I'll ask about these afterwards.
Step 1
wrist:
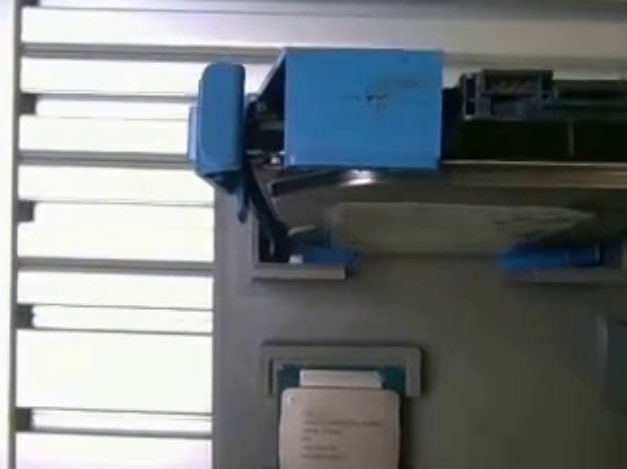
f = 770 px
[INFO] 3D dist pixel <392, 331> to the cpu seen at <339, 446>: 46 millimeters
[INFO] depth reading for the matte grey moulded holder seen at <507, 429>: 276 millimeters
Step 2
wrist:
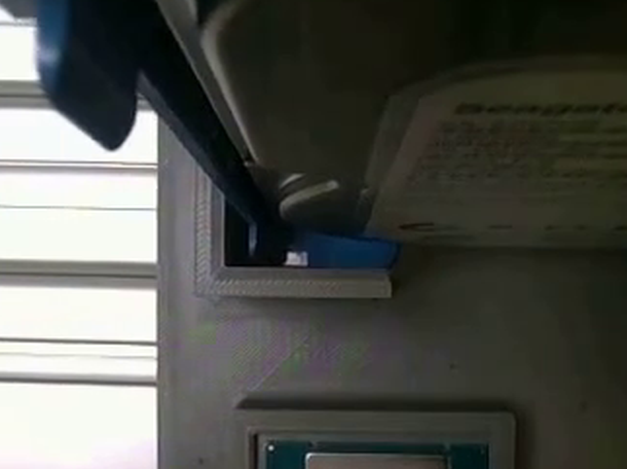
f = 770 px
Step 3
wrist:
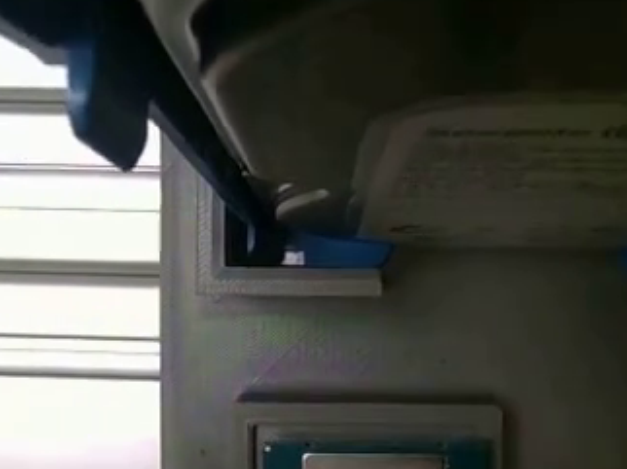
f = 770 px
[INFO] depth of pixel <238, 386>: 171 millimeters
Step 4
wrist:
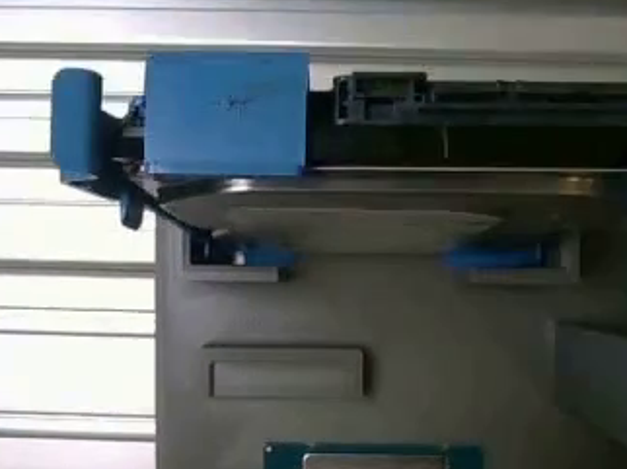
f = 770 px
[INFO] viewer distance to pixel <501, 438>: 271 millimeters
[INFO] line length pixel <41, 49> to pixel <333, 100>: 196 millimeters
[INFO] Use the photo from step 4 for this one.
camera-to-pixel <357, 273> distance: 276 millimeters
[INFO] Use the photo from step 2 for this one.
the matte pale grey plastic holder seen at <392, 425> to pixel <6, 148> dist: 105 millimeters
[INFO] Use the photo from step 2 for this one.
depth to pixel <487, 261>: 164 millimeters
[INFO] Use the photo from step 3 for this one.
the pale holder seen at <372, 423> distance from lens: 160 millimeters
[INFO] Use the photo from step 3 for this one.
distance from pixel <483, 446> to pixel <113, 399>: 86 millimeters
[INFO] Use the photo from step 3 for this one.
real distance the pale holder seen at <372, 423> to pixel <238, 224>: 53 millimeters
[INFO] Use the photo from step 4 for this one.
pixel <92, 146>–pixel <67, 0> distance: 194 millimeters
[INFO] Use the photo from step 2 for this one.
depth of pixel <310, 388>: 163 millimeters
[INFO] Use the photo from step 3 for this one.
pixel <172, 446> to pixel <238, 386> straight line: 21 millimeters
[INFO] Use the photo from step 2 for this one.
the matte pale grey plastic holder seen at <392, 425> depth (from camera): 152 millimeters
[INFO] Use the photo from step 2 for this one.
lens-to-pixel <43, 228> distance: 173 millimeters
